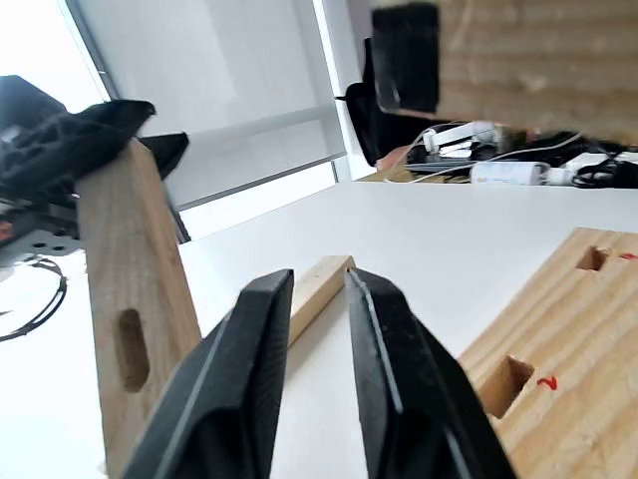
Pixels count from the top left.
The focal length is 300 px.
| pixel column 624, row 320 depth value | 16 cm |
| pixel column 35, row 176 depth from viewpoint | 14 cm |
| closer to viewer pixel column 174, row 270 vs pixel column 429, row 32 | pixel column 429, row 32 |
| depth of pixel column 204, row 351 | 6 cm |
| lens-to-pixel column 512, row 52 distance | 6 cm |
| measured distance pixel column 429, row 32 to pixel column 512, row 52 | 2 cm |
